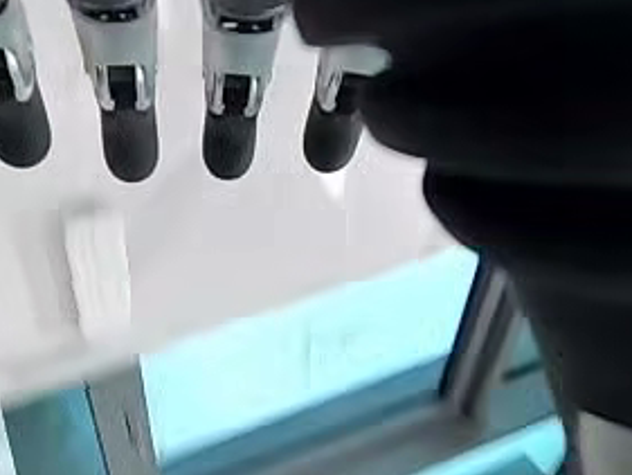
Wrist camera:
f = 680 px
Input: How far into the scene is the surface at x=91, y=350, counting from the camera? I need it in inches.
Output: Roughly 39.6 in.
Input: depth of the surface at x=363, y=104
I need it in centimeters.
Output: Depth: 9.6 cm.
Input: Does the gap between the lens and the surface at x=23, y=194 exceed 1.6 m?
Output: no
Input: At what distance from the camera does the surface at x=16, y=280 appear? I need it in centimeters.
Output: It's 85.5 cm away.
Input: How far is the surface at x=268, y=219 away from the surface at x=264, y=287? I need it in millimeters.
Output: I get 147 mm.
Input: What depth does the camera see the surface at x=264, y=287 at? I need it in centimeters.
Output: Close to 106.8 cm.
